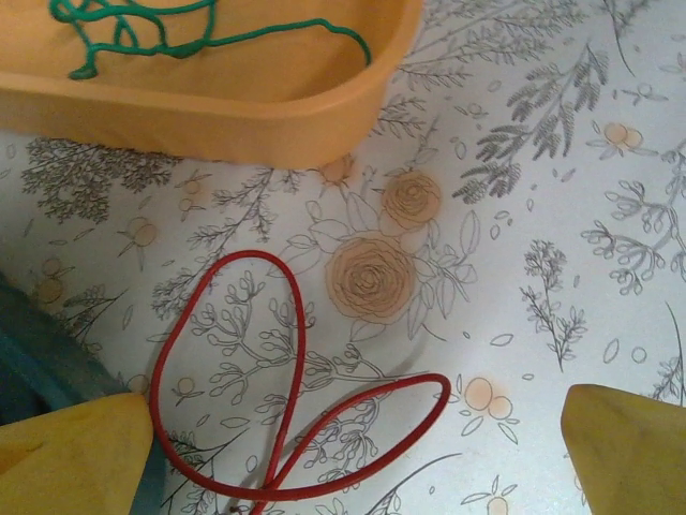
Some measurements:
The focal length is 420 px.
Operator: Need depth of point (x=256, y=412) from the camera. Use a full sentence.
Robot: From the viewpoint of this photo, point (x=256, y=412) is 16.9 cm away.
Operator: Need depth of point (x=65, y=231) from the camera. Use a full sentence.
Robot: From the viewpoint of this photo, point (x=65, y=231) is 19.0 cm away.
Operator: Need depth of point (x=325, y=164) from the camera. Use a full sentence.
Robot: From the viewpoint of this photo, point (x=325, y=164) is 19.6 cm away.
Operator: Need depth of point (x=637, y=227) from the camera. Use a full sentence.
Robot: From the viewpoint of this photo, point (x=637, y=227) is 18.5 cm away.
